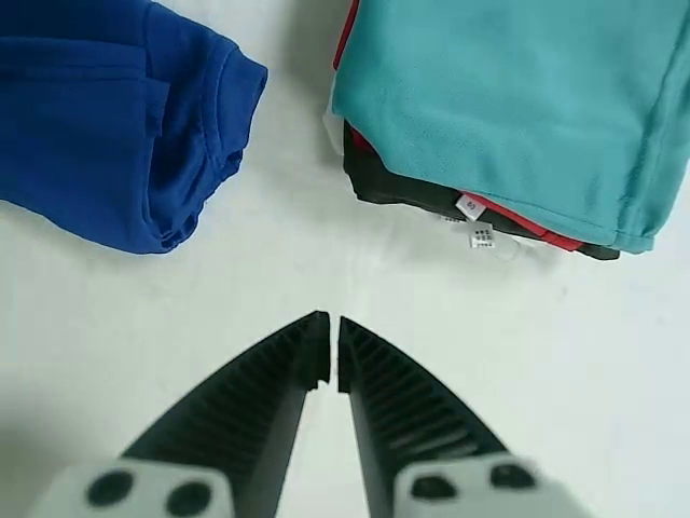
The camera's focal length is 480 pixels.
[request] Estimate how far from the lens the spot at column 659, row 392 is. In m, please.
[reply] 0.310 m
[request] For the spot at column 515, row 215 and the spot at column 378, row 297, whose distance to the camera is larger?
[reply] the spot at column 378, row 297
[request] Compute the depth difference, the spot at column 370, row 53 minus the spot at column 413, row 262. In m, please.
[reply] -0.073 m
